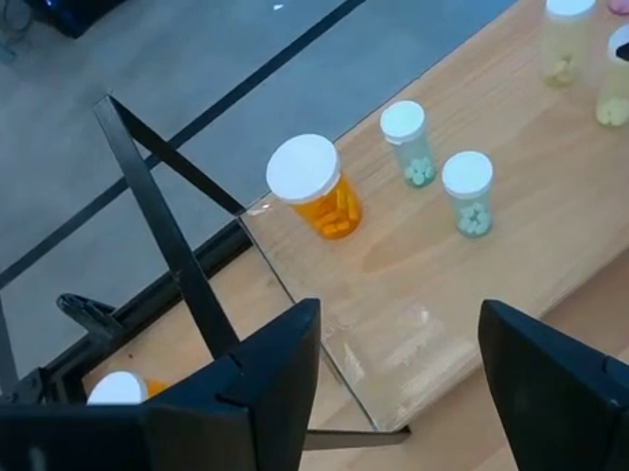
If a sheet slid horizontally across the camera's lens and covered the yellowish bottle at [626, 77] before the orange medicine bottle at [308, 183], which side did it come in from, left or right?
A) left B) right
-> B)
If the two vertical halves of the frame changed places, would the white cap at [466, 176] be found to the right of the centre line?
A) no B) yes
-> A)
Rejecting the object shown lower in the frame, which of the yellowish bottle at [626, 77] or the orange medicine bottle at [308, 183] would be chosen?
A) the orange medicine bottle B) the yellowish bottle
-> B)
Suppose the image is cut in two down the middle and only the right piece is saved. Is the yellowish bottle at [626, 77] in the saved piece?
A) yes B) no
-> A)
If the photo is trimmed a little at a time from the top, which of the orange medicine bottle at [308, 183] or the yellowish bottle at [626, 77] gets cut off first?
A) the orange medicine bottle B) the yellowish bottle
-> B)
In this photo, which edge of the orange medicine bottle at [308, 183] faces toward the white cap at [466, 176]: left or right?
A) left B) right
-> B)
